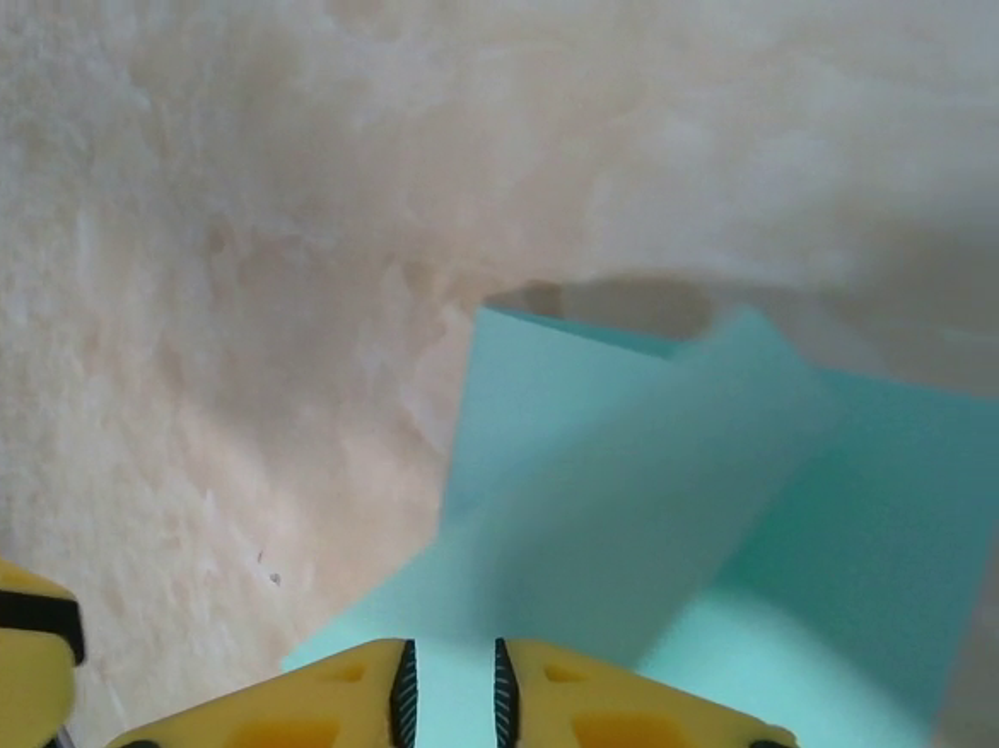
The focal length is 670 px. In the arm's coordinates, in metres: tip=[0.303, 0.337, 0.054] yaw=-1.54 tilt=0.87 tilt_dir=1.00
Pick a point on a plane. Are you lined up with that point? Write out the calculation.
Plane: pixel (675, 496)
Spot straight below the gripper: (611, 609)
Gap right in the picture ≈ 0.013 m
Gap up in the picture ≈ 0.022 m
Picture right, in the arm's axes = (cos(yaw), sin(yaw)) = (cos(-1.54), sin(-1.54)) = (0.031, -1.000)
Picture up, in the arm's axes = (-sin(yaw), cos(yaw)) = (1.000, 0.031)
Move = gap right × picture right + gap up × picture up = 0.013 × (0.031, -1.000) + 0.022 × (1.000, 0.031) = (0.022, -0.012) m
Goal = tip + move = (0.303, 0.337) + (0.022, -0.012) = (0.325, 0.325) m
Distance to move = √(0.022² + (-0.012)²) = 0.025 m
Lined up (within 0.02 m)? 0.025 ≥ 0.02, so no
